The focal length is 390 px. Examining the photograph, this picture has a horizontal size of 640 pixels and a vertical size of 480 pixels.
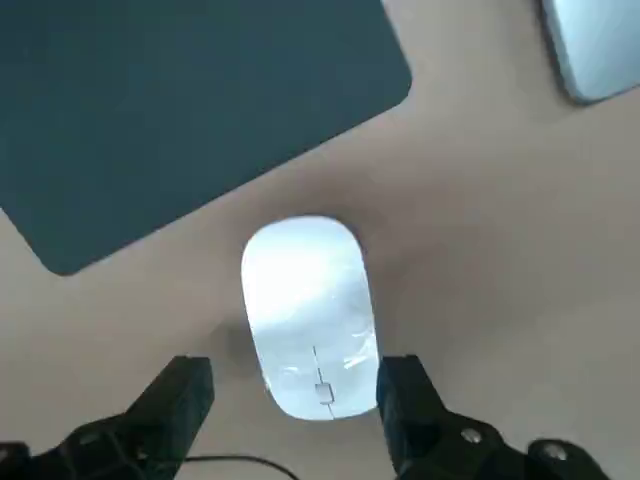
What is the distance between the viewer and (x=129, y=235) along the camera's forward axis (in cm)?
19.5

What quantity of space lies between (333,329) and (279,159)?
0.082 meters

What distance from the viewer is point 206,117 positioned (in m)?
0.175

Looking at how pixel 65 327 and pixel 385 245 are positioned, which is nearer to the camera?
pixel 385 245

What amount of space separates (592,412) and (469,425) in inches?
6.27

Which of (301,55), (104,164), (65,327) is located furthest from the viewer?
(65,327)

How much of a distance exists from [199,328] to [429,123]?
155mm

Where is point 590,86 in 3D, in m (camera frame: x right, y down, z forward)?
(0.107, -0.063, 0.154)

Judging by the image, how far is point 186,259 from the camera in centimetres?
19.7

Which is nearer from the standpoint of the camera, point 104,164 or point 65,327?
point 104,164

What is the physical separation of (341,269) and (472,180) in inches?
2.82

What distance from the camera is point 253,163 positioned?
17.9 cm

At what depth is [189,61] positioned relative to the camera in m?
0.168

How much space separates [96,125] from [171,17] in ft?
0.199

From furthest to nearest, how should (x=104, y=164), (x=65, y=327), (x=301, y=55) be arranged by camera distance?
(x=65, y=327), (x=104, y=164), (x=301, y=55)

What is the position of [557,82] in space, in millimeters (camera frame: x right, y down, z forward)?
(98, -68, 160)

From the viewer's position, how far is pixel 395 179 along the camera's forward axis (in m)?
0.177

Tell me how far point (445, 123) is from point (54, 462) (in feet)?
0.568

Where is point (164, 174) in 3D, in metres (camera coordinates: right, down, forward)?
(-0.076, -0.033, 0.184)

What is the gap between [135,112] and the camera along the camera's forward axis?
6.96 inches

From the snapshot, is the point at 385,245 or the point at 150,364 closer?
the point at 385,245

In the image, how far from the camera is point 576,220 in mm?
176

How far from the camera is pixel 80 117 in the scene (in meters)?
0.180
